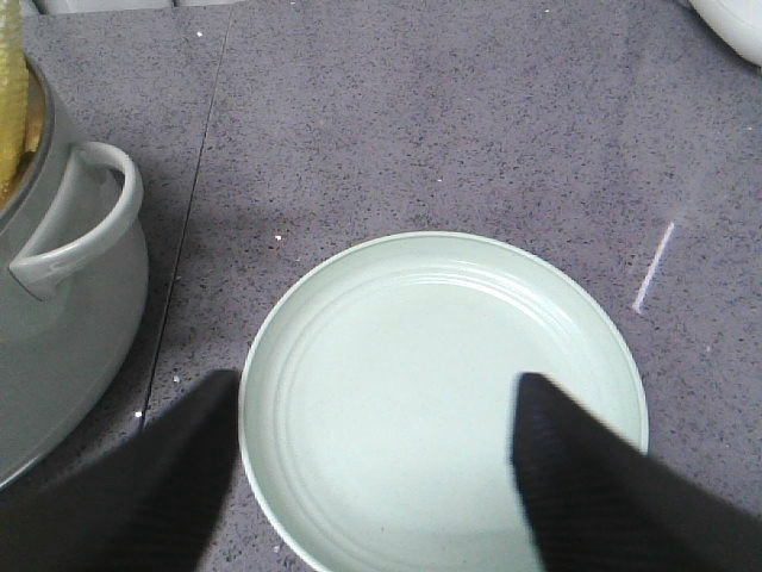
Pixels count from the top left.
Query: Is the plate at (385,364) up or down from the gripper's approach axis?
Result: down
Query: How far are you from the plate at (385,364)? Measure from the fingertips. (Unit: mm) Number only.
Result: 206
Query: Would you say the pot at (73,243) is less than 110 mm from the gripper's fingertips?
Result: no
